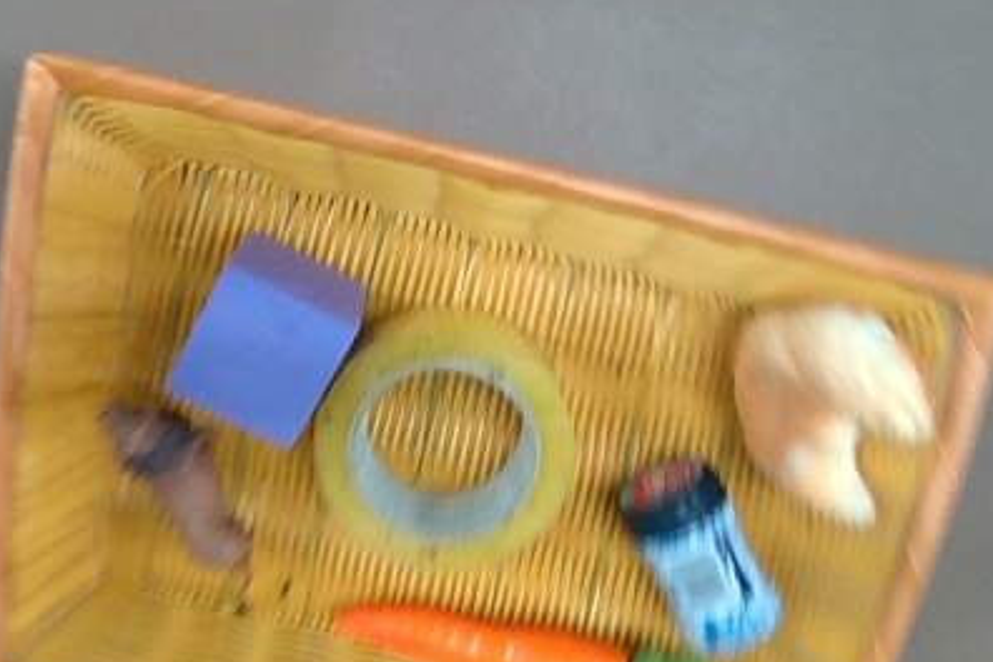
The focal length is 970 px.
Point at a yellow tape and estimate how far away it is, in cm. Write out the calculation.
Location: (482, 522)
Edge pixels: (333, 381), (562, 496)
Size in the image = √((562 − 333)² + (496 − 381)²) = 256 px
Physical size ≈ 11.1 cm
Distance = focal length × physical size ÷ size in the image = 970 × 11.1 ÷ 256 = 42.1 cm
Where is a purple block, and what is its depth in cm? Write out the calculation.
Location: (282, 319)
Edge pixels: (231, 419), (310, 259)
Size in the image = √((310 − 231)² + (419 − 259)²) = 178 px
Physical size ≈ 7.7 cm
Distance = focal length × physical size ÷ size in the image = 970 × 7.7 ÷ 178 = 42.0 cm
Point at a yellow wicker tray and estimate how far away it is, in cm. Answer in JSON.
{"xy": [141, 176], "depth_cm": 42.8}
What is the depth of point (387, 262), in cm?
44.0
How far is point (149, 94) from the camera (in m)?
0.36
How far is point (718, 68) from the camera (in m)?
0.41
